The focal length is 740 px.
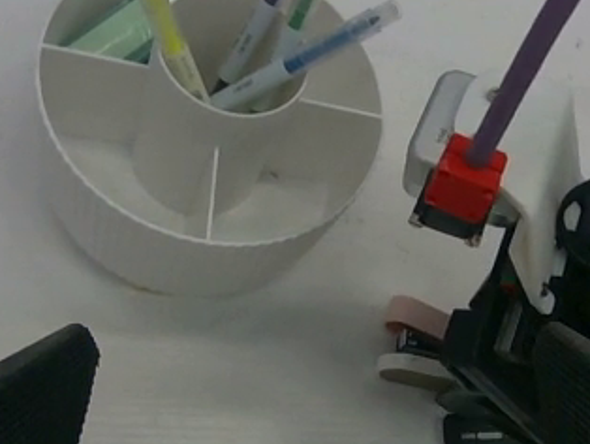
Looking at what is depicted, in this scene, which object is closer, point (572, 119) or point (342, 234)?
point (572, 119)

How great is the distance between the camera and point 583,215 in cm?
26.7

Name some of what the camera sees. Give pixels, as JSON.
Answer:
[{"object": "cup", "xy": [168, 219]}]

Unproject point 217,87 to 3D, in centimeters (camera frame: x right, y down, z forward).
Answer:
(-3.4, -5.9, 33.1)

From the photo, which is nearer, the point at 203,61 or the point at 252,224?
the point at 203,61

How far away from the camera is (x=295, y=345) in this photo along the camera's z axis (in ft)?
1.233

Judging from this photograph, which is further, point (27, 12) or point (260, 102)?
point (27, 12)

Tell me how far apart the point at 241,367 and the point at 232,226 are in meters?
0.070

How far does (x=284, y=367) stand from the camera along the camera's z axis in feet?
1.211

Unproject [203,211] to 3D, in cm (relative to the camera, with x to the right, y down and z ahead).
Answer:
(-3.7, -0.4, 30.5)

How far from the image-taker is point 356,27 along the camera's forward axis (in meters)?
0.276

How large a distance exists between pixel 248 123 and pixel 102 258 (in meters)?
0.095

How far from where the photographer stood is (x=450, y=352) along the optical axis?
10.11 inches

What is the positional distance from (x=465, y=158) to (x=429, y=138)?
16mm

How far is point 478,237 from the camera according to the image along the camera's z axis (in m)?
0.232

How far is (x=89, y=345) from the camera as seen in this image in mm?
150

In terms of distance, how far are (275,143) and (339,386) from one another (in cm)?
13.2

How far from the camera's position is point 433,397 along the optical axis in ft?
1.263
